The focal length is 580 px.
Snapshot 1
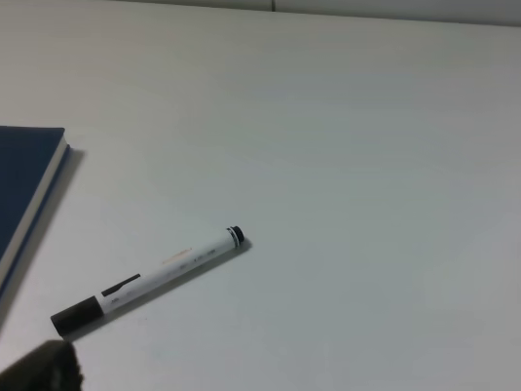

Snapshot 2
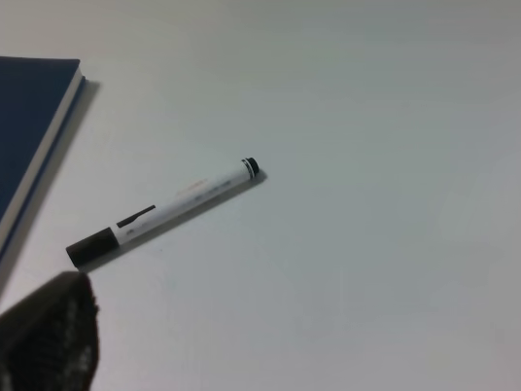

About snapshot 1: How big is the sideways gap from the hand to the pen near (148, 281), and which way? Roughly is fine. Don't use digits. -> Left: ten centimetres
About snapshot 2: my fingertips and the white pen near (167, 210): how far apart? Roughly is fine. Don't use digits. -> Thirty-one centimetres
